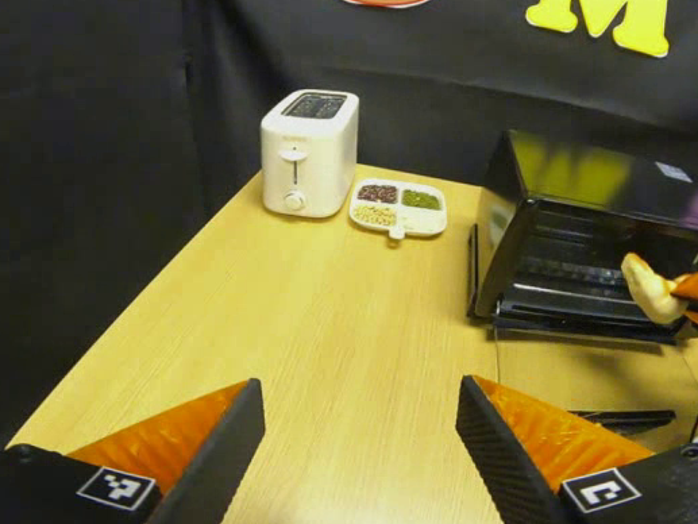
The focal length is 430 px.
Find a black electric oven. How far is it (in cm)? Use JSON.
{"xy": [593, 250], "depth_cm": 52.9}
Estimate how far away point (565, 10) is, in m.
0.70
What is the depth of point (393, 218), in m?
0.63
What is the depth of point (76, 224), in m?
0.65
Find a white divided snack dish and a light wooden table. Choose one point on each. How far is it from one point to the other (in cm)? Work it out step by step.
White divided snack dish: at (400, 204), depth ≈ 66.8 cm
Light wooden table: at (308, 386), depth ≈ 37.4 cm
Difference across the image ≈ 22.4 cm
Depth difference = 66.8 - 37.4 = 29.4 cm
Distance = √(difference across the image² + depth difference²) = √(22.4² + 29.4²) = 37.0 cm
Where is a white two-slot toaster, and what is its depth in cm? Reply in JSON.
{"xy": [308, 133], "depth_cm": 54.3}
